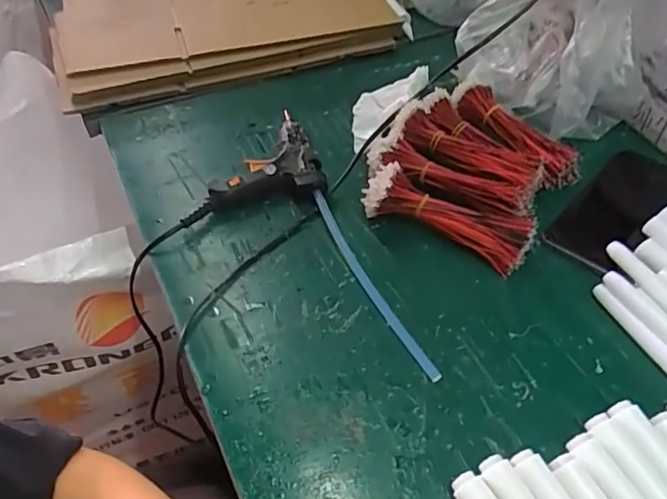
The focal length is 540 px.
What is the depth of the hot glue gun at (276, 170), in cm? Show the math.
Edge pixels: (212, 211), (300, 125)
True span: about 12.2 cm
Apparent span = sqrt((300 - 212)^2 + (211 - 125)^2) = 123 px
Depth = focal length * true span / apparent span = 540 * 12.2 / 123 = 53.6 cm
